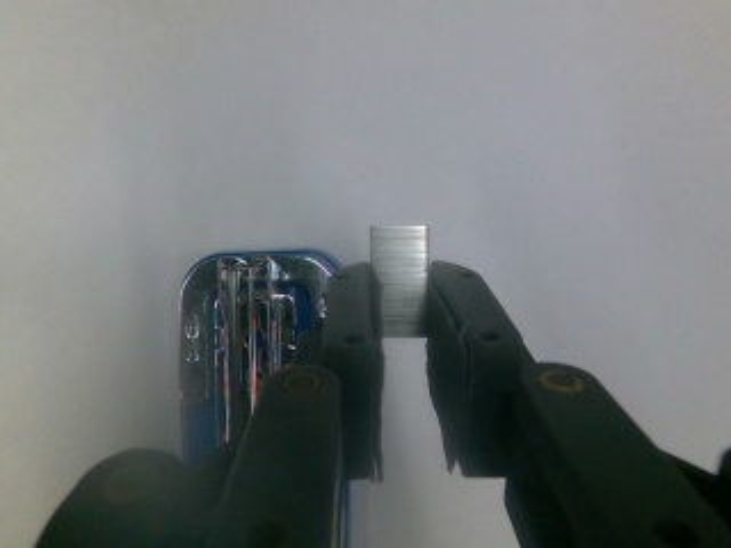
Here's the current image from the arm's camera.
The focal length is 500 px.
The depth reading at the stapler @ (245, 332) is 15.6 cm.
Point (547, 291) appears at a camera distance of 17.9 cm.
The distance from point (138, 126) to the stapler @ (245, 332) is 9.2 cm.
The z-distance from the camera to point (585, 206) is 18.4 cm.
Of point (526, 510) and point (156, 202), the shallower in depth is point (526, 510).
